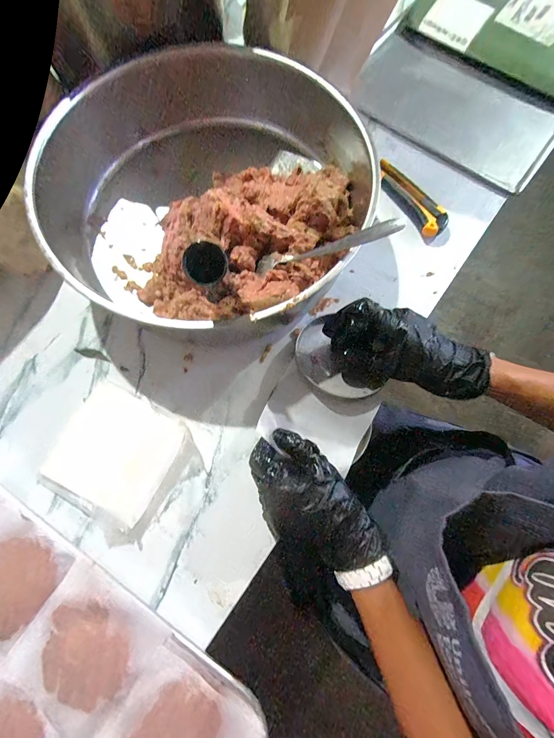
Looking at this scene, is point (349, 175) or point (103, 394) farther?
point (349, 175)

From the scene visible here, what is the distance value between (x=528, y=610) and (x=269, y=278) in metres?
0.33

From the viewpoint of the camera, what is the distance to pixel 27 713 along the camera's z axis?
0.28m

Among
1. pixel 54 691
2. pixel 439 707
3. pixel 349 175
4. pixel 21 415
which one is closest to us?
pixel 439 707

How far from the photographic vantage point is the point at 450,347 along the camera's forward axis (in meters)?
0.32

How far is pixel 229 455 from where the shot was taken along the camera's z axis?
36.5cm

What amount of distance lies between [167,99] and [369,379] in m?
0.45

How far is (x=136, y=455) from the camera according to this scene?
358 mm

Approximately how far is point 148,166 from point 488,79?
1.822ft

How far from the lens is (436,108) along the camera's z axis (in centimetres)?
53.3

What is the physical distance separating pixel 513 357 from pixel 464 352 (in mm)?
1241

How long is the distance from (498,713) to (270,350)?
334 millimetres

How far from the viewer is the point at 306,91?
0.40 metres

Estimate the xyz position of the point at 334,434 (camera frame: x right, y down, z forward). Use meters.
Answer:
(0.063, 0.072, 0.357)

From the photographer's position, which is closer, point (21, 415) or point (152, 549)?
point (152, 549)

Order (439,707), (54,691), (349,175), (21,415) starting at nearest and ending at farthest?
(439,707), (54,691), (21,415), (349,175)

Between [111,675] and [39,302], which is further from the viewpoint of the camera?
[39,302]

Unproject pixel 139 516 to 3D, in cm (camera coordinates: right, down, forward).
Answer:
(-14.2, 15.3, 33.7)

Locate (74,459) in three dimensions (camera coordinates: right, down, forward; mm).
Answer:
(-223, 99, 356)

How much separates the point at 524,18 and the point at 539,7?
3.2 centimetres

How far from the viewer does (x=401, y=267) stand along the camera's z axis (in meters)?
0.45

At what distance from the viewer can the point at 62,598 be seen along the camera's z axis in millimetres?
298

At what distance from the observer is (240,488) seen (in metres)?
0.35
